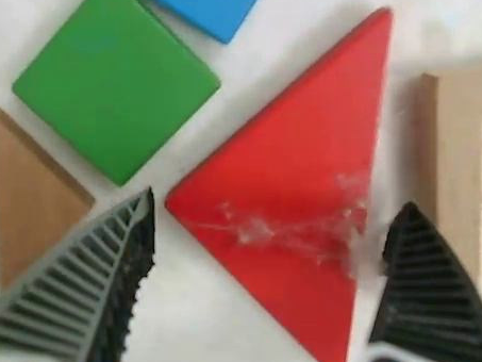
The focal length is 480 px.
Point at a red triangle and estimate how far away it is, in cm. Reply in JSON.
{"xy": [309, 133], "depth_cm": 11.7}
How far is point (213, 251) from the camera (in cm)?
12.6
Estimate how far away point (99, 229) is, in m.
0.103
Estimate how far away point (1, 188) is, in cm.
11.9
